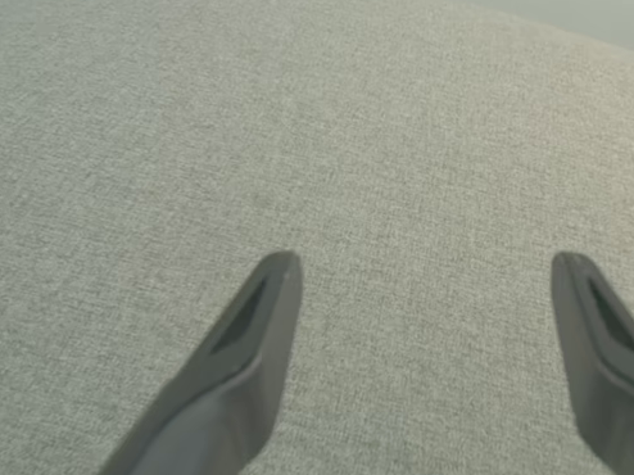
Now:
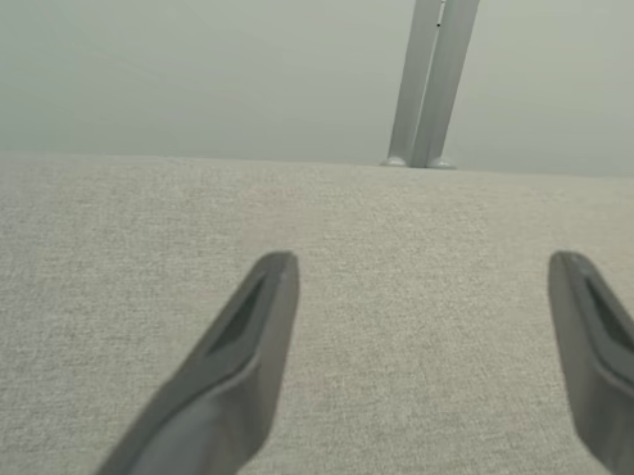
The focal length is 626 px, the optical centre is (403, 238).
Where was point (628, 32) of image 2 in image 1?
out of view
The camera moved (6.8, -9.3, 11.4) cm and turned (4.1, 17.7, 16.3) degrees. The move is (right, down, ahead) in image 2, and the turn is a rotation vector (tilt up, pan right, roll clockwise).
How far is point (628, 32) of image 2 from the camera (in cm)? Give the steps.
Same point in image 1: out of view, so can't triangulate
Depth ≈ 79.7 cm
